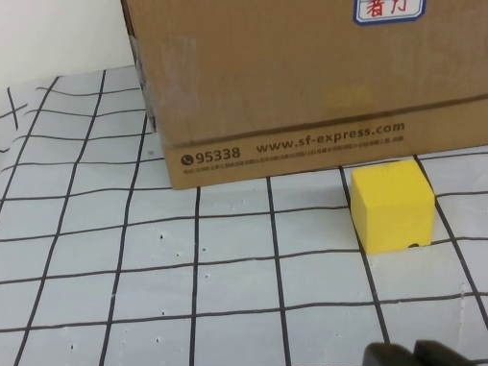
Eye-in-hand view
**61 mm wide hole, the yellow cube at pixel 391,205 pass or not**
yes

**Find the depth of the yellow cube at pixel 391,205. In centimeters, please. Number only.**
30.3

